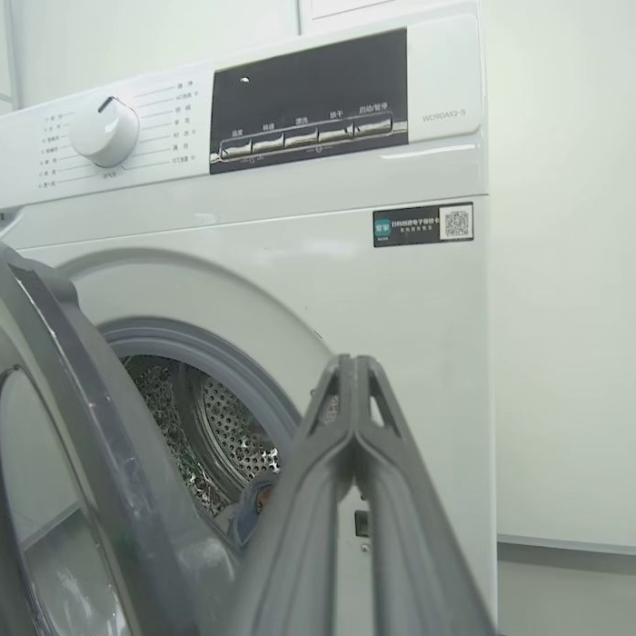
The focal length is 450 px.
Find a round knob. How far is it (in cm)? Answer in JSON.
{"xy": [104, 124], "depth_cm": 30.7}
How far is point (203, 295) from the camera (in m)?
0.313
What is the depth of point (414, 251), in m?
0.264
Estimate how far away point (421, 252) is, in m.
0.263
